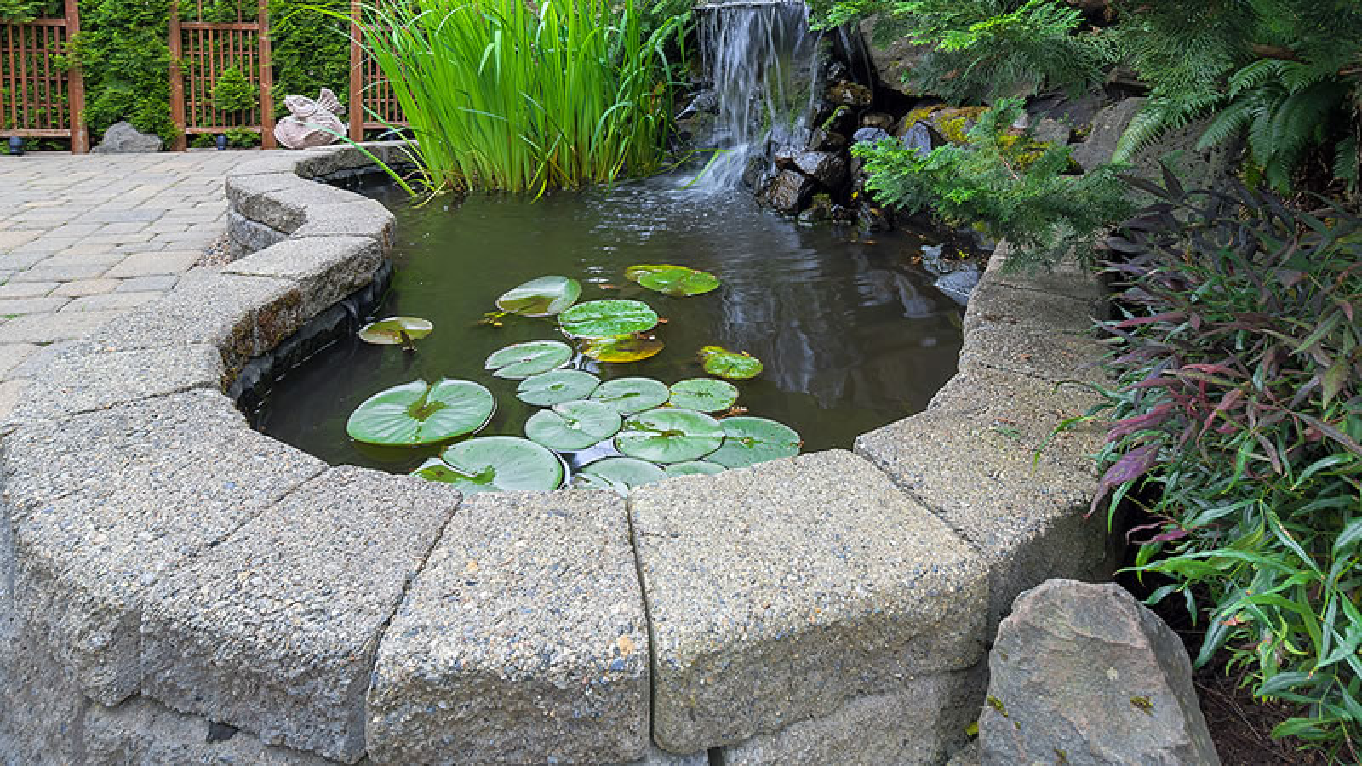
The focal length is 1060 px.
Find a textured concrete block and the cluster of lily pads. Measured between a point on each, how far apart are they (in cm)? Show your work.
Textured concrete block: at (794, 594), depth ≈ 93.2 cm
Cluster of lily pads: at (577, 399), depth ≈ 152.8 cm
Offset in the image plane ≈ 29.8 cm
Depth offset = 152.8 - 93.2 = 59.6 cm
Total distance = √(offset in the image plane² + depth offset²) = √(29.8² + 59.6²) = 66.6 cm
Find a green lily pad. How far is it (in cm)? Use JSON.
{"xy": [421, 412], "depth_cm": 146.5}
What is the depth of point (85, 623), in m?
0.938
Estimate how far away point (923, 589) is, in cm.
95.4
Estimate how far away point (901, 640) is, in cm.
95.9
